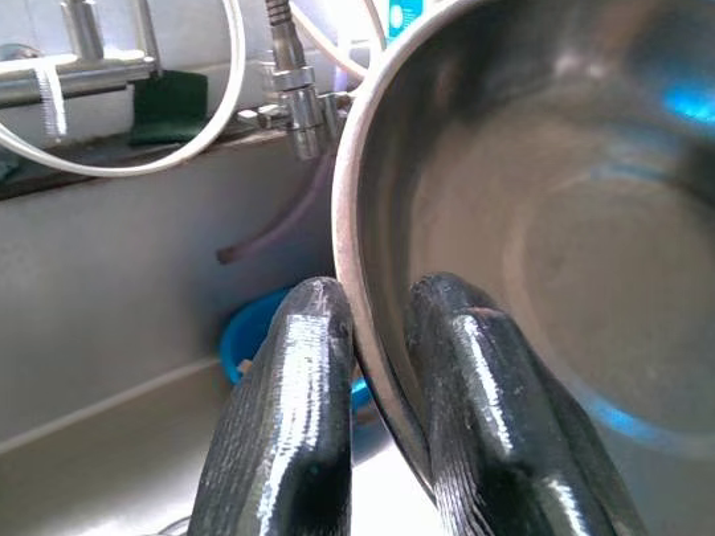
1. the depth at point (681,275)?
164 mm.
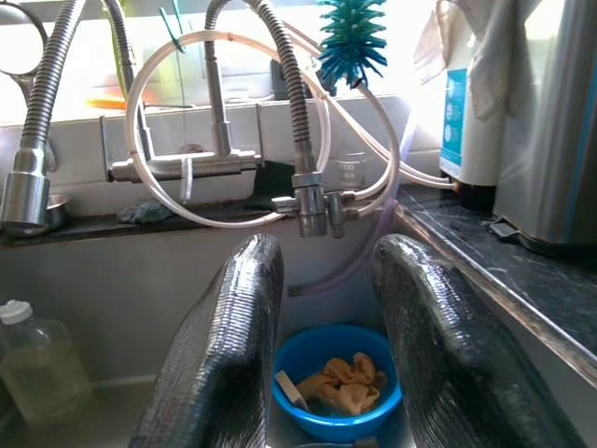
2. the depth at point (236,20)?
408 mm.
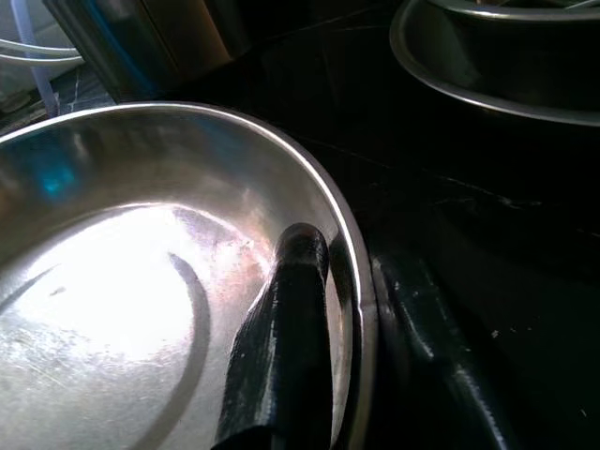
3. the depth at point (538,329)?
92 mm.
